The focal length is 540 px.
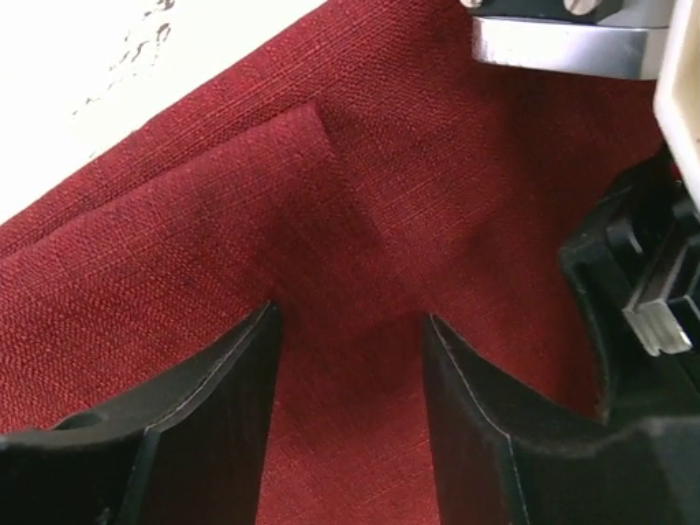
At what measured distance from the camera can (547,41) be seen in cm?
9.4

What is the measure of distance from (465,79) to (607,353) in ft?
0.25

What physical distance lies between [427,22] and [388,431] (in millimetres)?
118

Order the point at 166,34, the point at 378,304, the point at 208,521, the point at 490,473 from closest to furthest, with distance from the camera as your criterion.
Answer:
the point at 490,473
the point at 208,521
the point at 166,34
the point at 378,304

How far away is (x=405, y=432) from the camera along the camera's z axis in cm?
16.7

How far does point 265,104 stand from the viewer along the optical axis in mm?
135

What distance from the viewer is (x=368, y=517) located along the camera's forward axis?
0.17 meters

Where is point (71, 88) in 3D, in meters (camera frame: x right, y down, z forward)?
(-0.070, -0.044, 0.136)

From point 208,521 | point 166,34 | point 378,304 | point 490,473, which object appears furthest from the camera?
point 378,304

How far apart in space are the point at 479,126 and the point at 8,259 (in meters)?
0.13

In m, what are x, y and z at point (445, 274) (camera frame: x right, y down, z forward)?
(0.028, 0.003, 0.154)

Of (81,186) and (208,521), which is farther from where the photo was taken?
(81,186)

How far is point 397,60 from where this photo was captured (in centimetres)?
13.6

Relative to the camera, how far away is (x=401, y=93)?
0.14 m

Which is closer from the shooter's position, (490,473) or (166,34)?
(490,473)

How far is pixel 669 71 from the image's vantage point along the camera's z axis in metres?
0.08

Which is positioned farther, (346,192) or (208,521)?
(346,192)

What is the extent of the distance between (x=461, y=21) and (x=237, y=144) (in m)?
0.07

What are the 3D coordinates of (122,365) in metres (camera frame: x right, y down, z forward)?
(-0.061, 0.028, 0.146)

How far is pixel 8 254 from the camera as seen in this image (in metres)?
0.14

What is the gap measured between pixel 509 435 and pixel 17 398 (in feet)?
0.44

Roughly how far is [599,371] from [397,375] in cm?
6.4

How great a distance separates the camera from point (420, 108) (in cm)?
14.0
